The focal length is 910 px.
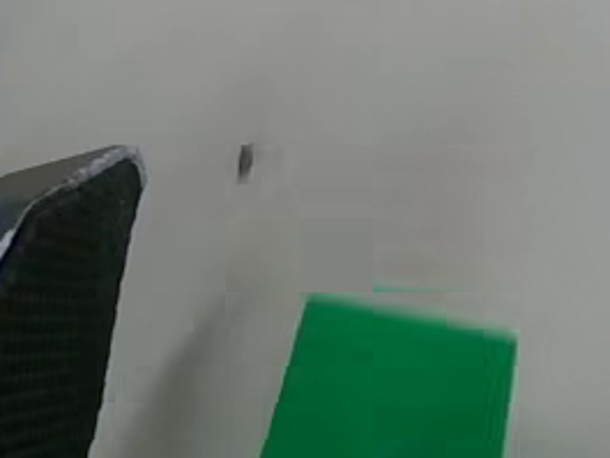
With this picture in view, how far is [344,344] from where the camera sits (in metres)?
0.112

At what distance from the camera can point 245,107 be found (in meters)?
0.165

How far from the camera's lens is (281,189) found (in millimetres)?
155

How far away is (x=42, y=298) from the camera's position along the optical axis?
7.6 cm

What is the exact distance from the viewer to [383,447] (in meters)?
0.105

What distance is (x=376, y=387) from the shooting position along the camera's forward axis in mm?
109

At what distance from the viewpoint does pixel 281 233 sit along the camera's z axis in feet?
0.490

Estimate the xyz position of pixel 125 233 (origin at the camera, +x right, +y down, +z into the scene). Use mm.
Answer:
(-20, 0, 103)

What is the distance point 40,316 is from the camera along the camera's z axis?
75 millimetres

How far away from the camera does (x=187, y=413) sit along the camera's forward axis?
0.125 meters
